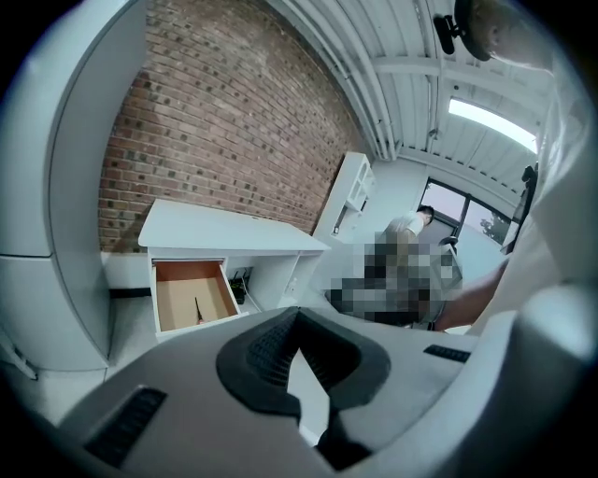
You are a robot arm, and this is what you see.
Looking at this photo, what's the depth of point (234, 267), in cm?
~120.1 centimetres
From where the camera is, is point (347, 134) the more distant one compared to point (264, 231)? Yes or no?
yes
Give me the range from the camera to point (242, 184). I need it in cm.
~105.7 centimetres
